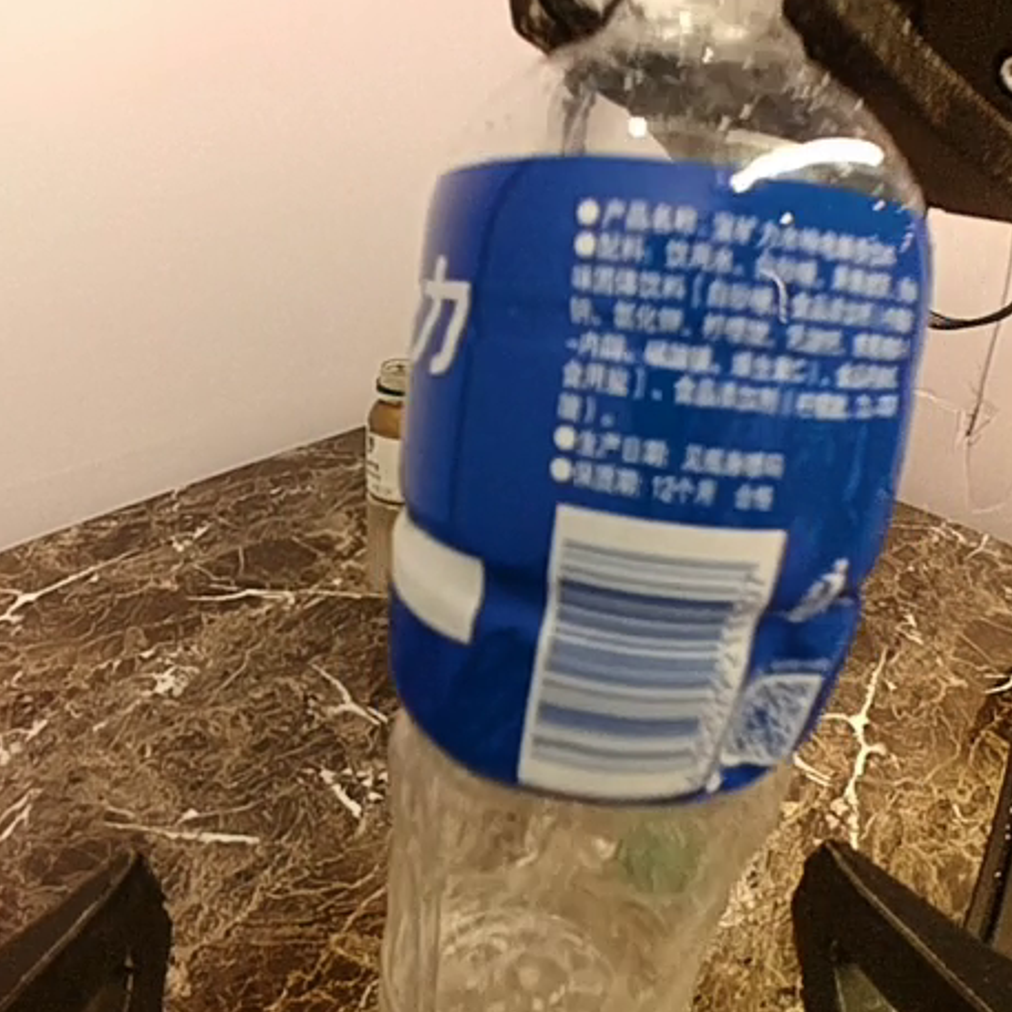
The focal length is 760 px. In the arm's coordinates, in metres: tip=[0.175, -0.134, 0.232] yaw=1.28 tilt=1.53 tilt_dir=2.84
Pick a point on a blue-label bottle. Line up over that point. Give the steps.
Blue-label bottle: at (652, 517)
Where the gripper would land: (484, 898)
Gap right in the picture ≈ 0.011 m
Gap up in the picture ≈ 0.002 m
Picture right, in the arm's axes = (cos(yaw), sin(yaw)) = (cos(1.28), sin(1.28)) = (0.287, 0.958)
Picture up, in the arm's axes = (-sin(yaw), cos(yaw)) = (-0.958, 0.287)
Move = gap right * picture right + gap up * picture up = 0.011 * (0.287, 0.958) + 0.002 * (-0.958, 0.287) = (0.001, 0.011) m
Goal = tip + move = (0.175, -0.134) + (0.001, 0.011) = (0.176, -0.123) m
Length of the move = sqrt(0.001^2 + 0.011^2) = 0.011 m
Already lined up (within 0.02 m)? 0.011 < 0.02, so yes
